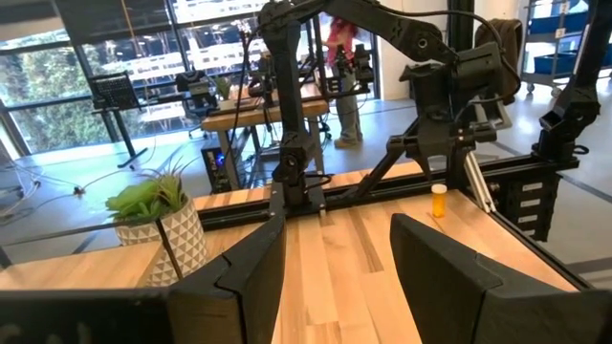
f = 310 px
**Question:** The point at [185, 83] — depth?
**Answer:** Roughly 11.6 ft.

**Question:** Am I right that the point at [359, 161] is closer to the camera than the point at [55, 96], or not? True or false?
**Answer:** True.

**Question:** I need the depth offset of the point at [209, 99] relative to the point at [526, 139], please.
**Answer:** Roughly 2.8 ft.

